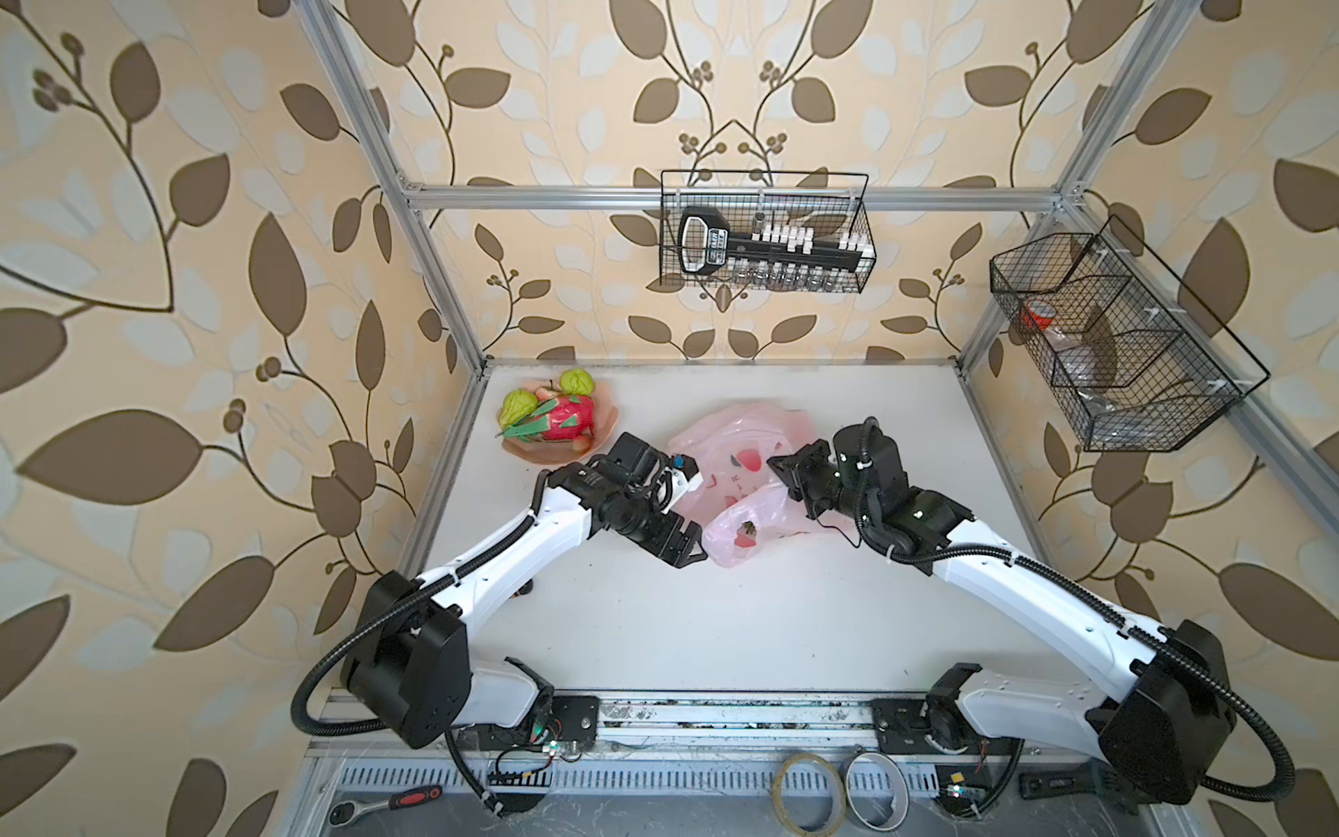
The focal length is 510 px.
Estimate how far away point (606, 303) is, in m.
1.134
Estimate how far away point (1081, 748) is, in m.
0.503
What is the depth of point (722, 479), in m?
1.022
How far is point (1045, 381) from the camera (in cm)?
77.5
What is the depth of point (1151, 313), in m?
0.721
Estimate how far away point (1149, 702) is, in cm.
38.8
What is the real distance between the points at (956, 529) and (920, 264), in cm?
70.3
